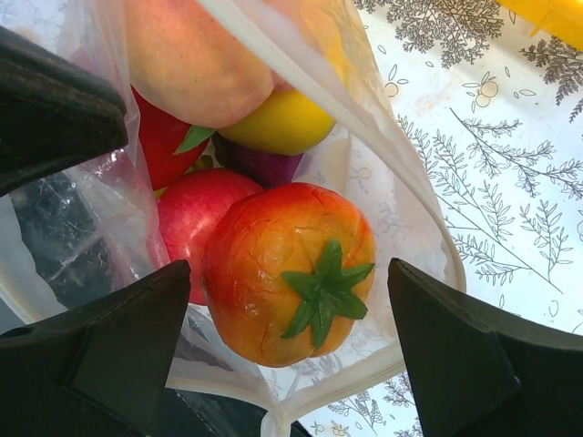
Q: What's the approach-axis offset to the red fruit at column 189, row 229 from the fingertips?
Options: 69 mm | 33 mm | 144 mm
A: 33 mm
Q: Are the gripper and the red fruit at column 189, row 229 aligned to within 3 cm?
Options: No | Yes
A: No
